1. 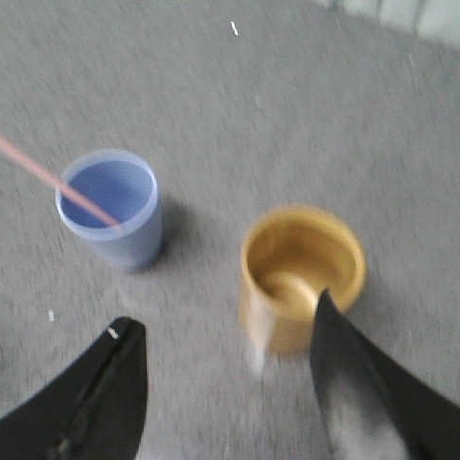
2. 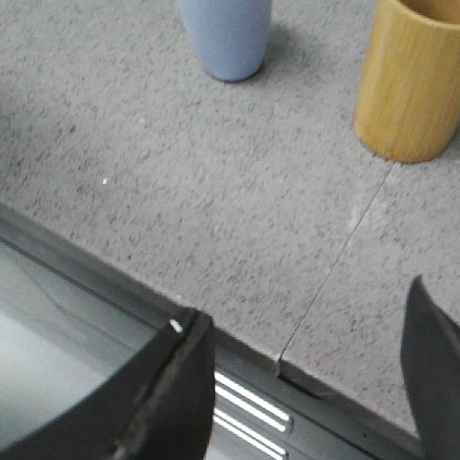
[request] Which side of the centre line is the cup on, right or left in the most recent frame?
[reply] Right
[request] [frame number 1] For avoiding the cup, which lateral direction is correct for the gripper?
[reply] Right
